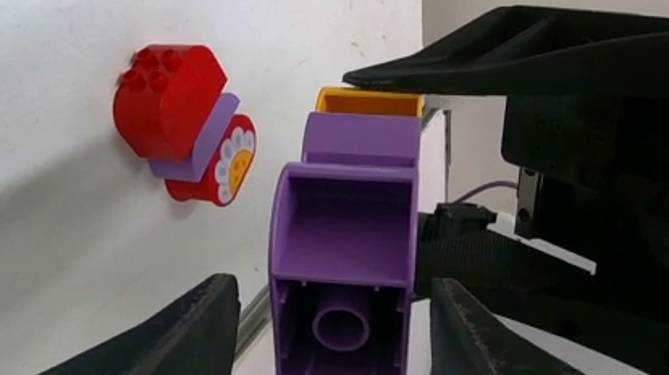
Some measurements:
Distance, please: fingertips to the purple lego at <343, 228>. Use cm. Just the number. 1.5
